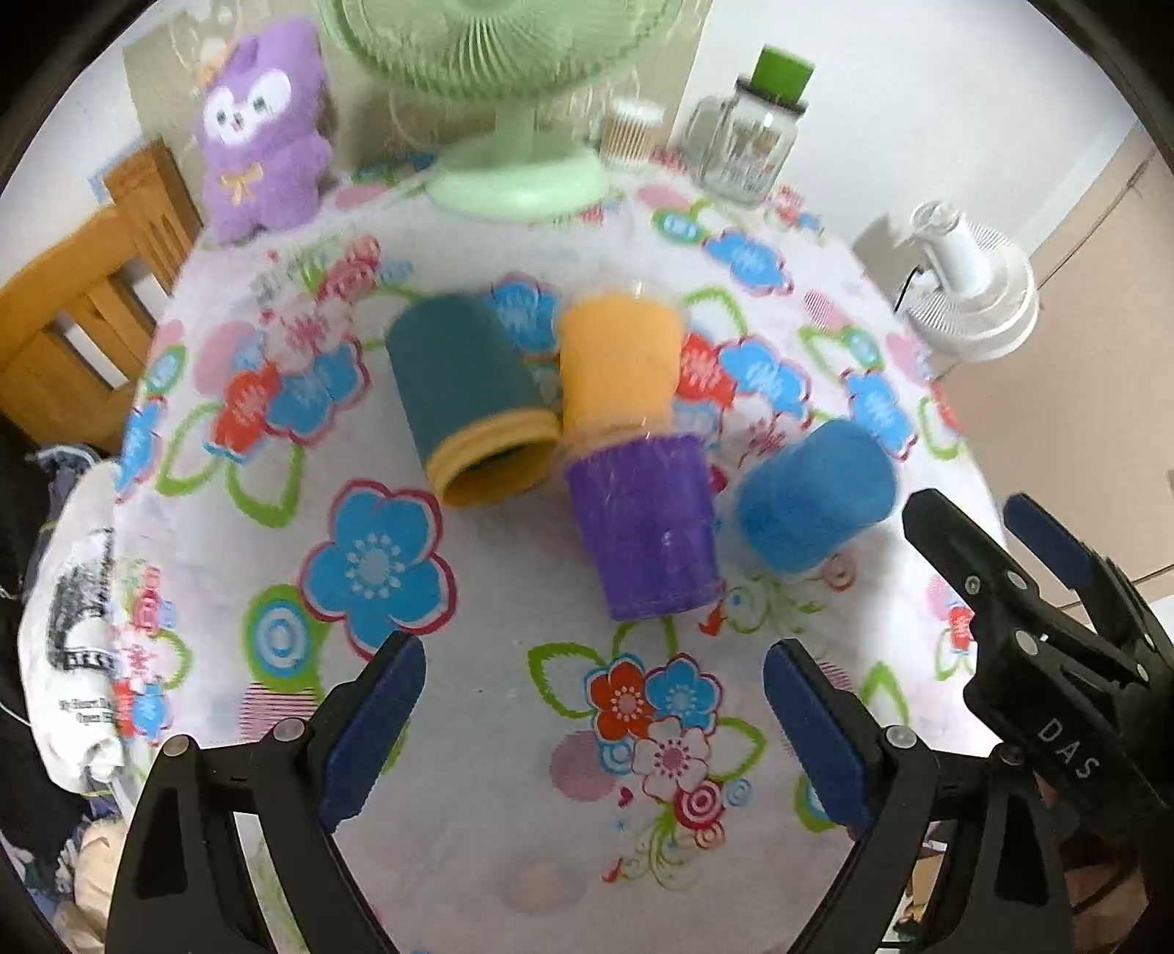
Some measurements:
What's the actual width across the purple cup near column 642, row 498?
Around 5.6 centimeters, I'd say.
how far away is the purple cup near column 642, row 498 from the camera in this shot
Around 17.8 centimeters.
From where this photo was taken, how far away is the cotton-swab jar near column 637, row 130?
Around 33.1 centimeters.
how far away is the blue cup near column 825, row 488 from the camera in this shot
I'd say 17.6 centimeters.
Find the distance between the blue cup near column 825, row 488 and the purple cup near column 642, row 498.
Around 8.1 centimeters, point to point.
